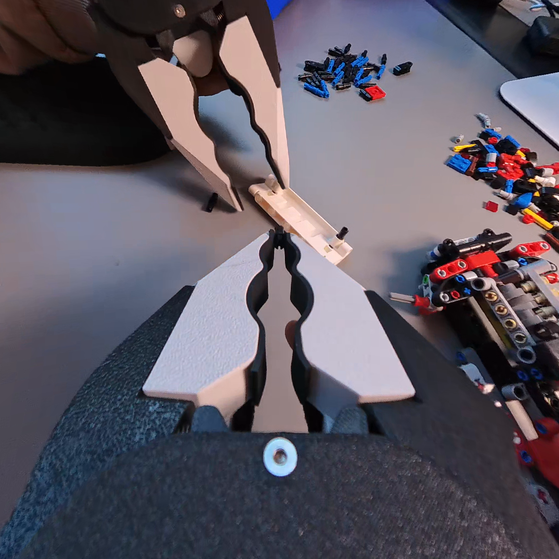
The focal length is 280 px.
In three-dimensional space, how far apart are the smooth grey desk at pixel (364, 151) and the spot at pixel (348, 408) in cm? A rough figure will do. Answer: 25 cm
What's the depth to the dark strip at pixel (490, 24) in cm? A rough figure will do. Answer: 37 cm
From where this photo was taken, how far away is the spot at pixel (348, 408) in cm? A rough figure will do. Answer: 6 cm
